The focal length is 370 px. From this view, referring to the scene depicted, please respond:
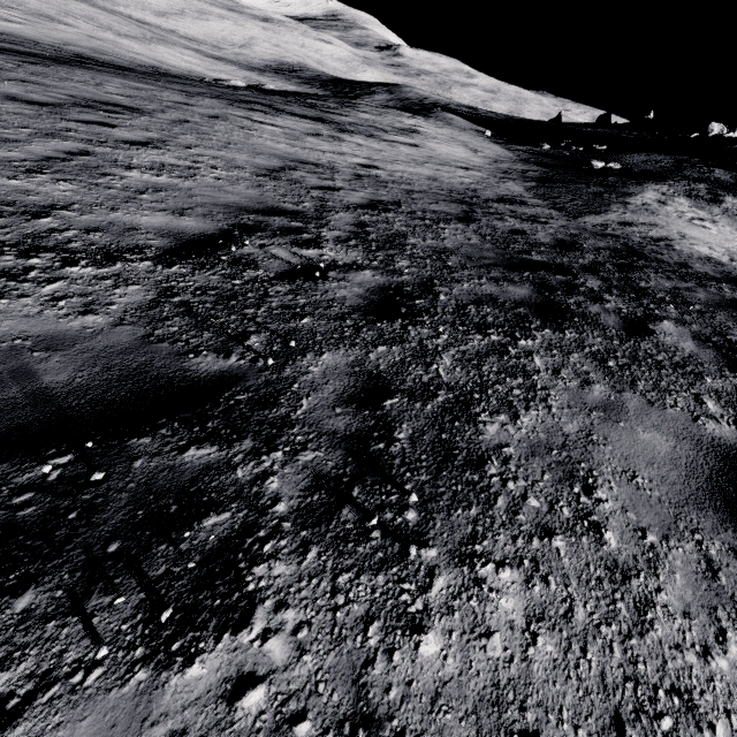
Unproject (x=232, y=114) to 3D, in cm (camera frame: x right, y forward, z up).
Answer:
(-381, 1029, 709)

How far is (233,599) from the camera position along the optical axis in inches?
56.7

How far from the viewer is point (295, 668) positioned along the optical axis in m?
1.31

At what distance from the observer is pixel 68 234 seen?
3527 mm

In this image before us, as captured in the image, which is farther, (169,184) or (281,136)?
(281,136)

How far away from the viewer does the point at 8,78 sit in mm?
7262

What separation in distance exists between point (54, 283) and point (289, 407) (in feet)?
7.42

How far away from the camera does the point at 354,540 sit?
171 cm

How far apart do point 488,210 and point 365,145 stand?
5856mm

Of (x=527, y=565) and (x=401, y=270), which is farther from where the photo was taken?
(x=401, y=270)

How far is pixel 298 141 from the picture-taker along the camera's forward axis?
1023 centimetres

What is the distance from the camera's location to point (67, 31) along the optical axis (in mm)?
38125

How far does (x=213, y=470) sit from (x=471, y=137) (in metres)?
29.6

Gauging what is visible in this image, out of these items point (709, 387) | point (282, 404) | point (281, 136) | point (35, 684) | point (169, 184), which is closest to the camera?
point (35, 684)

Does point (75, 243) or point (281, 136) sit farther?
point (281, 136)

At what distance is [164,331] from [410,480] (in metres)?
2.12

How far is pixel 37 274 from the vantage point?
2959 millimetres

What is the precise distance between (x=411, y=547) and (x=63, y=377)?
7.34 ft

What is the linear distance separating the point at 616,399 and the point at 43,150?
7.49 meters

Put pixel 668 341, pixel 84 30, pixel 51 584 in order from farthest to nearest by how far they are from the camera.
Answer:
1. pixel 84 30
2. pixel 668 341
3. pixel 51 584

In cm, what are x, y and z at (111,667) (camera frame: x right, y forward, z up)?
(-86, 123, -100)

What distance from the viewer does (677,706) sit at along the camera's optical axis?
147 centimetres

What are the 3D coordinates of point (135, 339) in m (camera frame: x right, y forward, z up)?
(-1.67, 2.63, 0.21)
